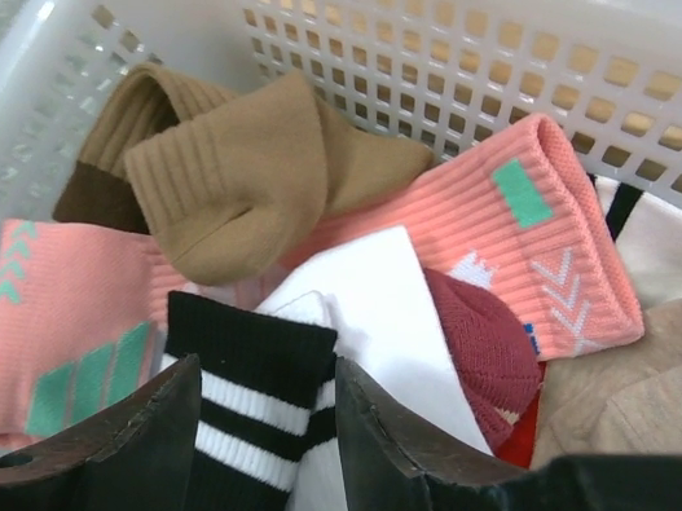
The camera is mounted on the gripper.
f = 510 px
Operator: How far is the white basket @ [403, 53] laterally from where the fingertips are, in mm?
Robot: Looks like 46 millimetres right.
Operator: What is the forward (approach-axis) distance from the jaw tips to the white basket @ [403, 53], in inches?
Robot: 3.8 inches.
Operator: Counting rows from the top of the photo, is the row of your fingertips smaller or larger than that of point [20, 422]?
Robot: The row number is smaller for the fingertips.
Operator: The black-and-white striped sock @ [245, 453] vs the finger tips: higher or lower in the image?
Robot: In the image, the black-and-white striped sock @ [245, 453] appears lower than the finger tips.
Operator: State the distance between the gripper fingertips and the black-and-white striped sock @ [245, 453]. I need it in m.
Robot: About 0.040 metres straight-line.
